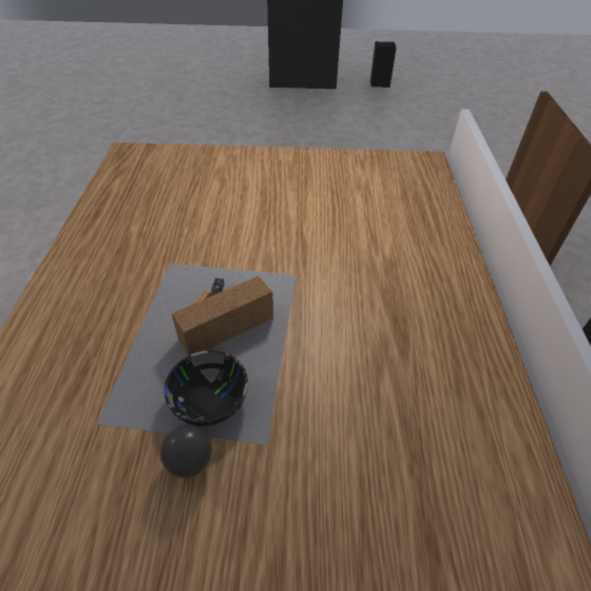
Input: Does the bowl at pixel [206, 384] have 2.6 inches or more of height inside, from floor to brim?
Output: No
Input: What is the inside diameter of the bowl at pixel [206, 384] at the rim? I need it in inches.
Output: Around 4.4 inches
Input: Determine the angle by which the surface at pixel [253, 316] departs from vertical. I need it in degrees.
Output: Around 0 deg
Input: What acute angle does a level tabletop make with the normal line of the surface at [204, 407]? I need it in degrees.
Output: Around 90 deg
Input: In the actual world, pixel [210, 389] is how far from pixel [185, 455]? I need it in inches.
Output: Around 5.6 inches
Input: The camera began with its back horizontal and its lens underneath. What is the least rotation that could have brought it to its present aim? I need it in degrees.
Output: Around 43 deg
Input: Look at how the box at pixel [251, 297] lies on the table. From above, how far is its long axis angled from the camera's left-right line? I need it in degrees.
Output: Around 34 deg
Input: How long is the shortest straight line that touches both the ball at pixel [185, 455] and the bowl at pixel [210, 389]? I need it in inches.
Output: Around 0.2 inches
